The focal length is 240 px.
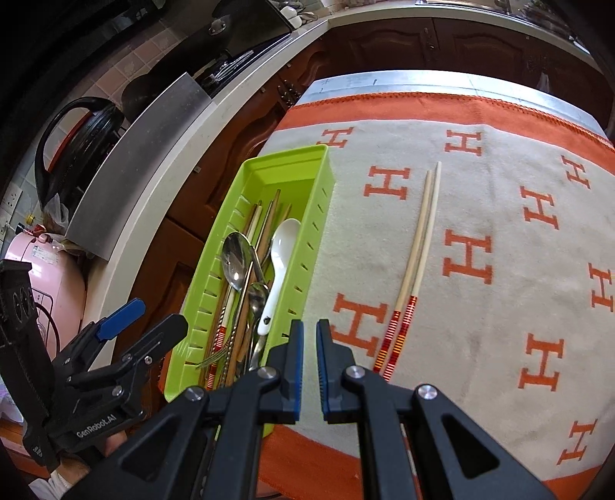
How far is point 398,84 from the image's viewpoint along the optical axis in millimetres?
299

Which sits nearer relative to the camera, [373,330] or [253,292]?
[373,330]

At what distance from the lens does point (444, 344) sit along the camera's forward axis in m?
0.150

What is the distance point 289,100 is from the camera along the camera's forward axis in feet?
1.544

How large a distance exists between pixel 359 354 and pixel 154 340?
0.150m

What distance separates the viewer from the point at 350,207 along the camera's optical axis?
0.770 ft

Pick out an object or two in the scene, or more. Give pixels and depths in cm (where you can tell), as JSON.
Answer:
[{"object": "cloth", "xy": [499, 239], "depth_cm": 15.7}, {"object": "pink appliance", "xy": [42, 277]}, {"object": "lime green utensil tray", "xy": [323, 200], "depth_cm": 22.8}, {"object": "white soup spoon", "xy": [280, 262], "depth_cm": 23.1}]

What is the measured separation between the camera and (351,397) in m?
0.072

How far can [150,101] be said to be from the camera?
1.759 feet

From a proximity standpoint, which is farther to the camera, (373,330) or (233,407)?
(373,330)

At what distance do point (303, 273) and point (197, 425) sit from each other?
15.9 centimetres

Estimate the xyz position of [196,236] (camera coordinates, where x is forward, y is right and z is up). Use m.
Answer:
(0.375, -0.194, 0.050)

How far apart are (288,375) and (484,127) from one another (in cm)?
33.5

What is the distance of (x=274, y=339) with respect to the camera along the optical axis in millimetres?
168

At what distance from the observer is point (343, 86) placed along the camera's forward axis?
1.179ft

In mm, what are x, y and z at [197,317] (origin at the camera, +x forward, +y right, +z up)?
(227, -118, -55)

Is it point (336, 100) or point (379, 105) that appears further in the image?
point (336, 100)

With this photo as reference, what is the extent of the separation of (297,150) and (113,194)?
28.5 centimetres
